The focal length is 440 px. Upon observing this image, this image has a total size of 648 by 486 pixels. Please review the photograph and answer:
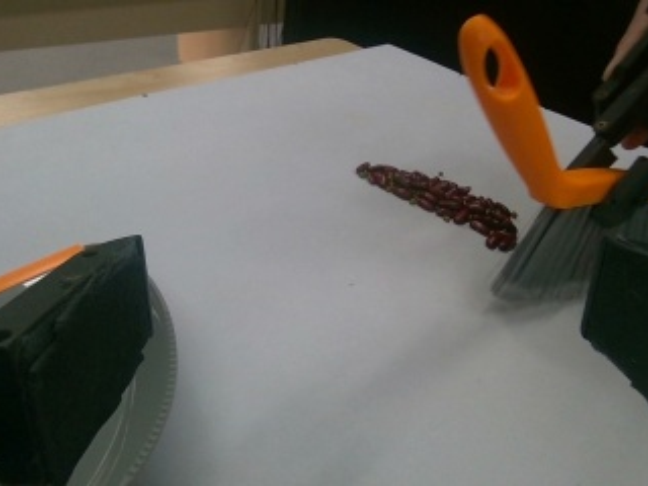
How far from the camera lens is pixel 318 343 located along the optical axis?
0.23 m

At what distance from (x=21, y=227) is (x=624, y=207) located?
1.127ft

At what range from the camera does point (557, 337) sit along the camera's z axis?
25.5cm

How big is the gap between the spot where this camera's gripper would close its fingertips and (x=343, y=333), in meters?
0.13

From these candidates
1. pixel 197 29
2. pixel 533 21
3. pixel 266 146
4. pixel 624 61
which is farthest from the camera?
pixel 197 29

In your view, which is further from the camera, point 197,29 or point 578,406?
point 197,29

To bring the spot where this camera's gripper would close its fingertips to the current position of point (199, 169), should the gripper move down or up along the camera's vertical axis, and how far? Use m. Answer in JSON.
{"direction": "up", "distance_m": 0.064}

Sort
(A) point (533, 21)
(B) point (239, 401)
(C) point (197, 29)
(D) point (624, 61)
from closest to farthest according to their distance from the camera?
(B) point (239, 401) < (D) point (624, 61) < (A) point (533, 21) < (C) point (197, 29)

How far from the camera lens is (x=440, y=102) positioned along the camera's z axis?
51.3cm

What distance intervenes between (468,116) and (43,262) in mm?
434

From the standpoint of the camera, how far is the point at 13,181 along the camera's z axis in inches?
11.33

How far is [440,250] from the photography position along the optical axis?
0.986 feet

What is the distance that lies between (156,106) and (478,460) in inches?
14.83

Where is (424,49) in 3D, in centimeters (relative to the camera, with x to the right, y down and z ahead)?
(23.5, -45.5, 103.3)

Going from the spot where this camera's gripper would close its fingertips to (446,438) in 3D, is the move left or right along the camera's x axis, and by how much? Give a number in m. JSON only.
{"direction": "right", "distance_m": 0.046}

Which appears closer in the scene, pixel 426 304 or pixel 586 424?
pixel 586 424

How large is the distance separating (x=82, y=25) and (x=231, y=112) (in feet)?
4.03

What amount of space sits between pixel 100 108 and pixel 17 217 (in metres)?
0.16

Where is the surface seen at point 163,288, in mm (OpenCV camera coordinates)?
(-88, 25, 238)

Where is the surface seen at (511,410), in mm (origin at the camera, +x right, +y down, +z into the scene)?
(91, 81, 213)

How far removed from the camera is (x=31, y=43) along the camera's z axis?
125.4cm

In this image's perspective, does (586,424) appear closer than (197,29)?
Yes

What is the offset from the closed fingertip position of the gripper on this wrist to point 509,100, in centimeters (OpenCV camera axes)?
(7.0, -6.8, 7.3)

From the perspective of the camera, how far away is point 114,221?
272mm

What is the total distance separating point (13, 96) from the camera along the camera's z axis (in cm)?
40.2

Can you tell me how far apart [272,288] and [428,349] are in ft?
0.30

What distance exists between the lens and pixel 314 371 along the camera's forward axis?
21.3 cm
